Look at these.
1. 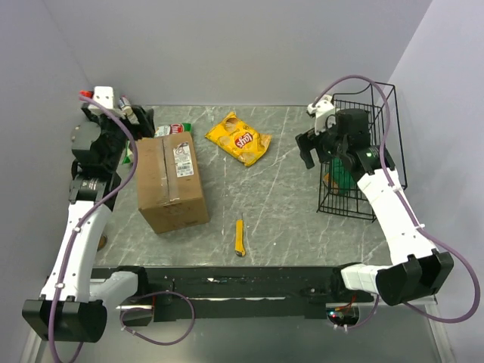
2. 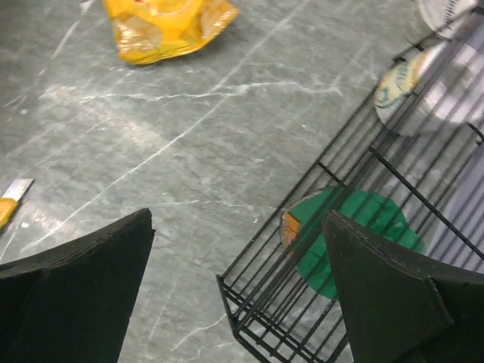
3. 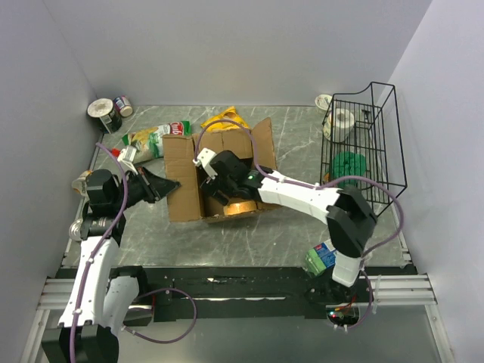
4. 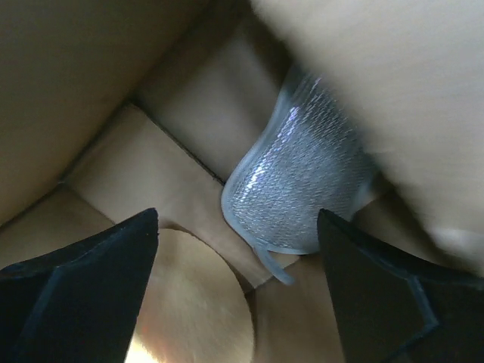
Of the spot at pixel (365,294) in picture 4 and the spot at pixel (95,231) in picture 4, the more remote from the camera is the spot at pixel (95,231) in picture 4.
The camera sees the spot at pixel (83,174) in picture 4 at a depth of 22.8 cm.
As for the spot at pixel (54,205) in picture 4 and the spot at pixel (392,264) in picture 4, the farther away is the spot at pixel (54,205) in picture 4.
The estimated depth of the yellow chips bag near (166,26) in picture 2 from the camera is 38.4 cm.
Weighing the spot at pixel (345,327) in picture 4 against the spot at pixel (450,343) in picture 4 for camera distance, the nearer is the spot at pixel (450,343) in picture 4.
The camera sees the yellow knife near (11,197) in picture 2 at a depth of 36.2 cm.
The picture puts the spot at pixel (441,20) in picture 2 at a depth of 42.1 cm.
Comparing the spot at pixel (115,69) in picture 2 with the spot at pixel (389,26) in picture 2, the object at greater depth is the spot at pixel (389,26) in picture 2.
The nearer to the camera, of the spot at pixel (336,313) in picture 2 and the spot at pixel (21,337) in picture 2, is the spot at pixel (21,337) in picture 2.
